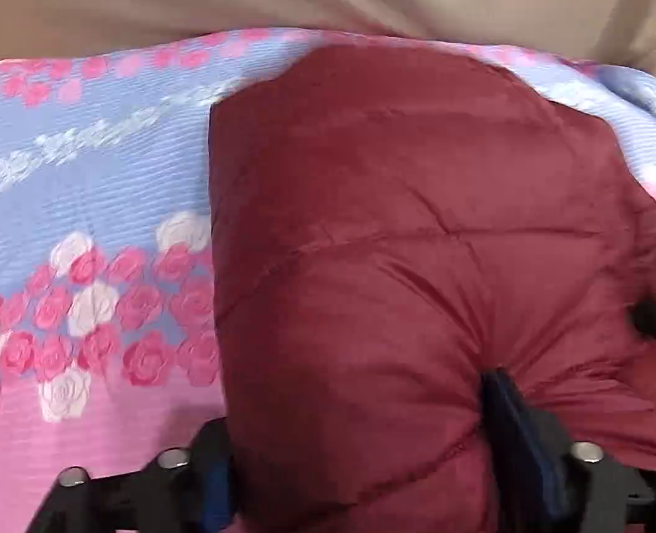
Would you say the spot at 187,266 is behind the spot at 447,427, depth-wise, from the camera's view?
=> yes
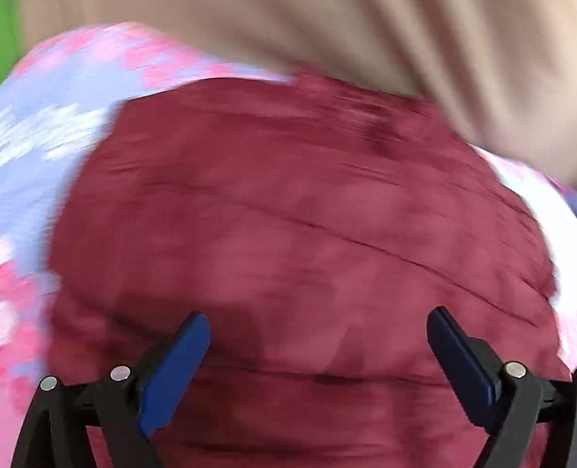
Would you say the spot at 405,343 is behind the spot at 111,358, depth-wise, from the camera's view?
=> yes
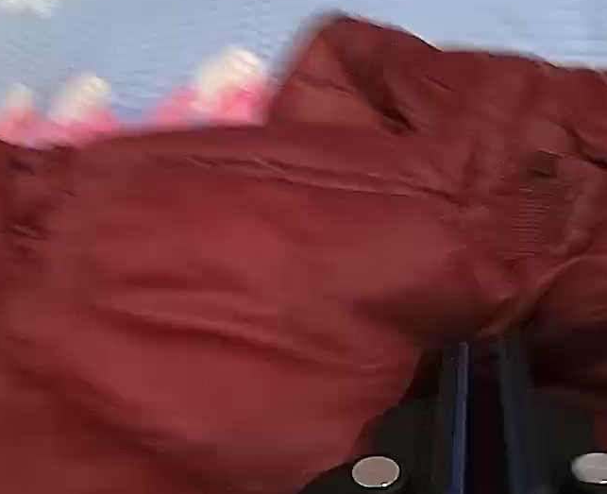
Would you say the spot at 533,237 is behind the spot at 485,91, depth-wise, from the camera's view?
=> no
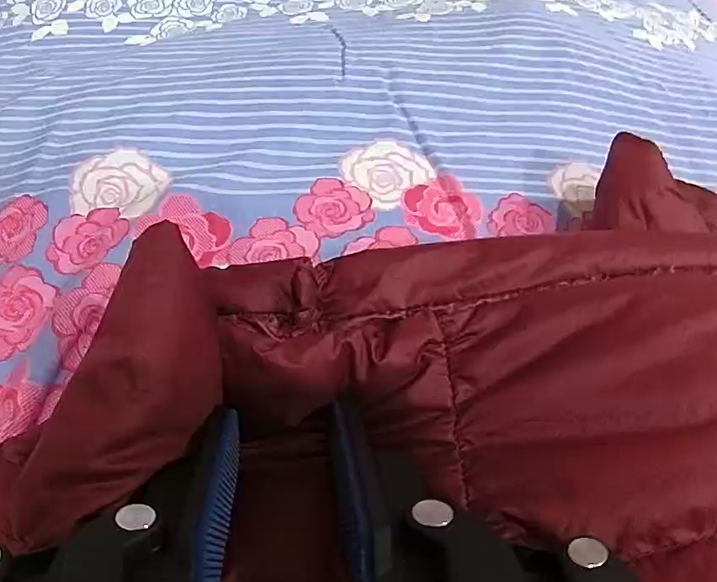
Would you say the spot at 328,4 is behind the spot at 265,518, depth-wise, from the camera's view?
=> yes
